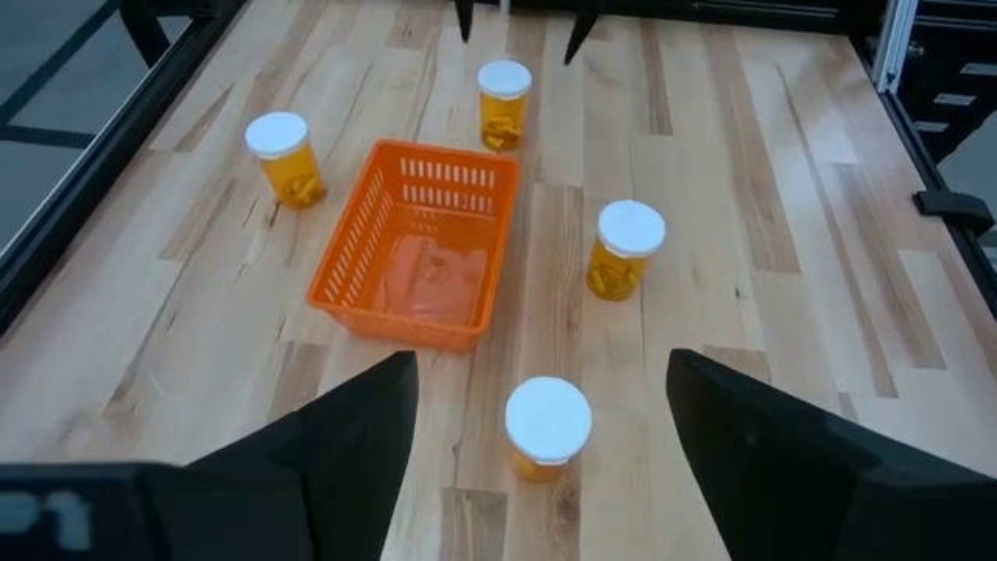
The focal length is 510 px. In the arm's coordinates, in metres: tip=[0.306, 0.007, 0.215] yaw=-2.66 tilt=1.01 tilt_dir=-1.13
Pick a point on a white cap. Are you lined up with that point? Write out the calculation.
White cap: at (549, 412)
Going straight down, the gripper lands at: (501, 559)
Offset right in the image ≈ 0.021 m
Offset up in the image ≈ 0.058 m
Image right, in the arm's axes = (cos(yaw), sin(yaw)) = (cos(-2.66), sin(-2.66)) = (-0.886, -0.463)
Image up, in the arm's axes = (-sin(yaw), cos(yaw)) = (0.463, -0.886)
Move = offset right × image right + offset up × image up = 0.021 × (-0.886, -0.463) + 0.058 × (0.463, -0.886) = (0.008, -0.061) m
New position = tip + move = (0.306, 0.007) + (0.008, -0.061) = (0.314, -0.054) m
Length of the move = √(0.008² + (-0.061)²) = 0.062 m
Lined up (within 0.02 m)? 0.062 ≥ 0.02, so no
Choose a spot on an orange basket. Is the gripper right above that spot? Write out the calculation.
Orange basket: at (410, 270)
Going straight down, the gripper lands at: (501, 559)
Offset right in the image ≈ -0.070 m
Offset up in the image ≈ 0.196 m
Image right, in the arm's axes = (cos(yaw), sin(yaw)) = (cos(-2.66), sin(-2.66)) = (-0.886, -0.463)
Image up, in the arm's axes = (-sin(yaw), cos(yaw)) = (0.463, -0.886)
Move = offset right × image right + offset up × image up = -0.070 × (-0.886, -0.463) + 0.196 × (0.463, -0.886) = (0.153, -0.141) m
New position = tip + move = (0.306, 0.007) + (0.153, -0.141) = (0.459, -0.134) m
Length of the move = √(0.153² + (-0.141)²) = 0.208 m
Lined up (within 0.02 m)? 0.208 ≥ 0.02, so no
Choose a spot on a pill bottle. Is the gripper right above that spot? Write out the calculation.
Pill bottle: at (278, 142)
Going straight down, the gripper lands at: (501, 559)
Offset right in the image ≈ -0.168 m
Offset up in the image ≈ 0.258 m
Image right, in the arm's axes = (cos(yaw), sin(yaw)) = (cos(-2.66), sin(-2.66)) = (-0.886, -0.463)
Image up, in the arm's axes = (-sin(yaw), cos(yaw)) = (0.463, -0.886)
Move = offset right × image right + offset up × image up = -0.168 × (-0.886, -0.463) + 0.258 × (0.463, -0.886) = (0.268, -0.151) m
New position = tip + move = (0.306, 0.007) + (0.268, -0.151) = (0.574, -0.144) m
Length of the move = √(0.268² + (-0.151)²) = 0.308 m
Lined up (within 0.02 m)? 0.308 ≥ 0.02, so no
